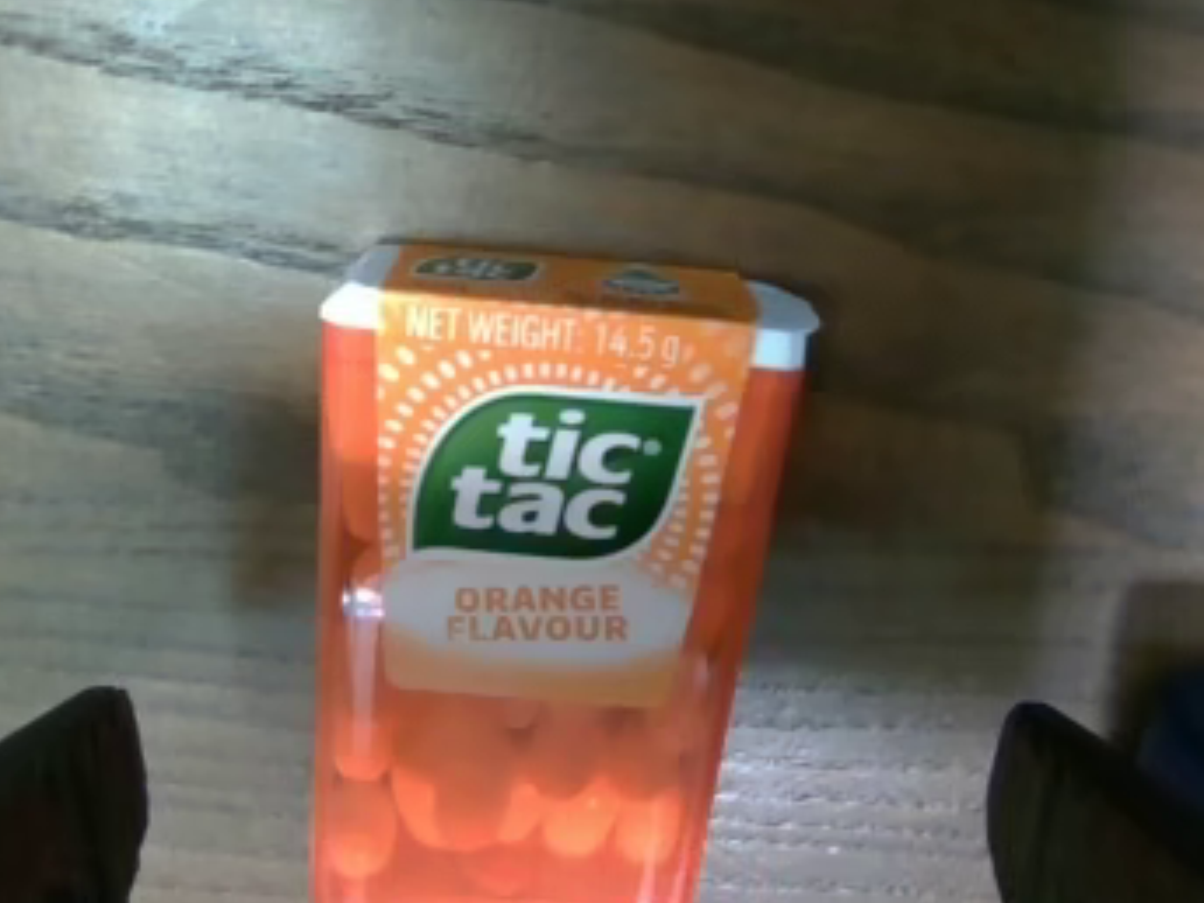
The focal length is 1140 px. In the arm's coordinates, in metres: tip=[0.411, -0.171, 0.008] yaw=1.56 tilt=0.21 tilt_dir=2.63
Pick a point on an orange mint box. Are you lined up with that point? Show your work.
Orange mint box: at (540, 610)
Spot straight below the gripper: (545, 751)
Error right in the picture ≈ 0.000 m
Error up in the picture ≈ 0.014 m
Picture right, in the arm's axes = (cos(yaw), sin(yaw)) = (cos(1.56), sin(1.56)) = (0.011, 1.000)
Picture up, in the arm's axes = (-sin(yaw), cos(yaw)) = (-1.000, 0.011)
Move = error right × picture right + error up × picture up = 0.000 × (0.011, 1.000) + 0.014 × (-1.000, 0.011) = (-0.014, 0.000) m
Target = tip + move = (0.411, -0.171) + (-0.014, 0.000) = (0.397, -0.171) m
Distance to move = √((-0.014)² + 0.000²) = 0.014 m
Lined up (within 0.02 m)? 0.014 < 0.02, so yes
